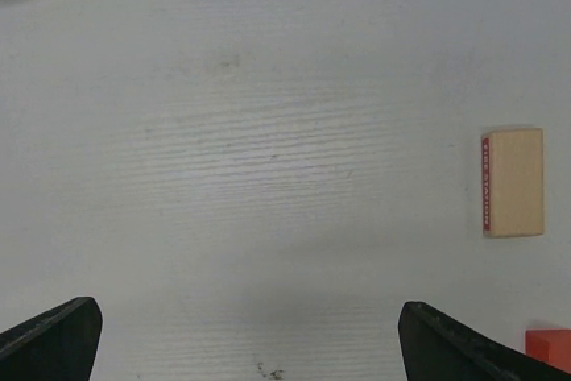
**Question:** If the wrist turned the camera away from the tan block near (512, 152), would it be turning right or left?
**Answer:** left

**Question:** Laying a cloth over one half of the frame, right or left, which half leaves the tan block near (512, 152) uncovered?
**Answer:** left

